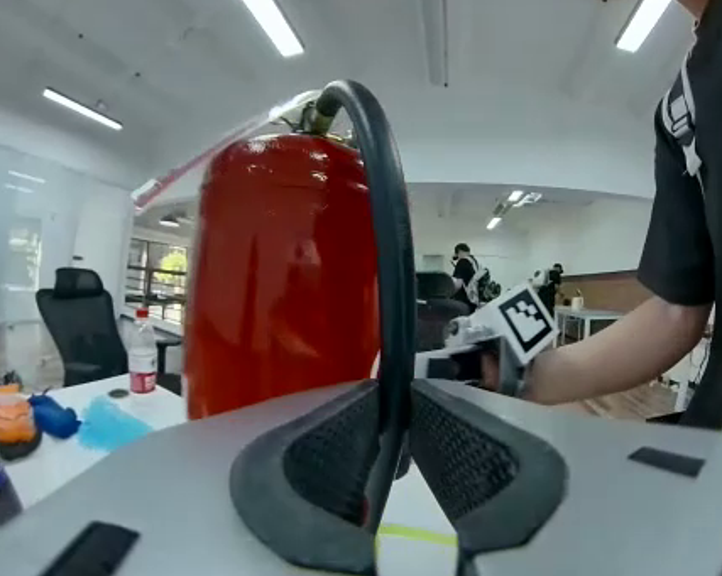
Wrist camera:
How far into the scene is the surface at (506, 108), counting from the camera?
220 centimeters or so.
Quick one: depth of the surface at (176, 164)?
Maybe 363 centimeters.
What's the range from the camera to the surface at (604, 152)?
It's about 192 centimeters away.
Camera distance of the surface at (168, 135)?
Roughly 367 centimeters.
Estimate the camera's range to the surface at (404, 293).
Its depth is about 9 centimeters.
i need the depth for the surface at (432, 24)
155 centimeters.
